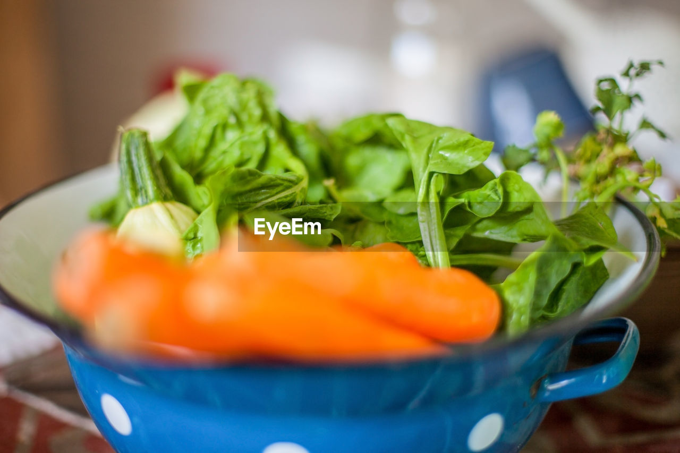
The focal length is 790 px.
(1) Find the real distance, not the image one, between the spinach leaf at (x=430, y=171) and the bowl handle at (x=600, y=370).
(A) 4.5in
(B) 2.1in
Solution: A
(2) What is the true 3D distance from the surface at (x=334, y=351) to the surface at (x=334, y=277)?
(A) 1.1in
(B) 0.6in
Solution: A
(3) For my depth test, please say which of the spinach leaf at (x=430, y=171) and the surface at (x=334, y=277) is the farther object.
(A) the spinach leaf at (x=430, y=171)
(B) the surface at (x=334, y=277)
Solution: A
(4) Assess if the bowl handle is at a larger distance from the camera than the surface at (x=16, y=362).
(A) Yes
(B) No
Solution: B
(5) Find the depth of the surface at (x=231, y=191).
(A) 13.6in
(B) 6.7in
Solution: A
